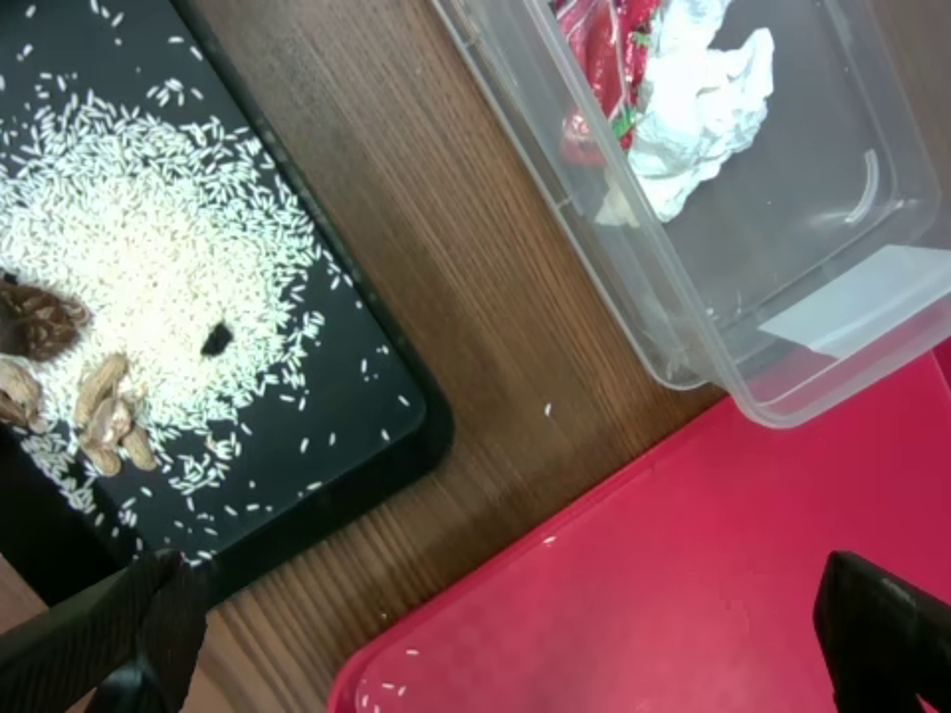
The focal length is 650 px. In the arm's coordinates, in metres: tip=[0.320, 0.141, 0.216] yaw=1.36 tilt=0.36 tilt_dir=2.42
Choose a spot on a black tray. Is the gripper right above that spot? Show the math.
Black tray: pixel (62, 547)
Going straight down, the gripper lands at: (423, 363)
Offset right in the picture ~ -0.167 m
Offset up in the picture ~ -0.084 m
Picture right, in the arm's axes = (cos(yaw), sin(yaw)) = (cos(1.36), sin(1.36)) = (0.209, 0.978)
Picture up, in the arm's axes = (-sin(yaw), cos(yaw)) = (-0.978, 0.209)
Move = offset right * picture right + offset up * picture up = -0.167 * (0.209, 0.978) + (-0.084) * (-0.978, 0.209) = (0.047, -0.181) m
Target = tip + move = (0.320, 0.141) + (0.047, -0.181) = (0.367, -0.040) m
Distance to move = sqrt(0.047**2 + (-0.181)**2) = 0.187 m
Lined up (within 0.02 m)? 0.187 >= 0.02, so no
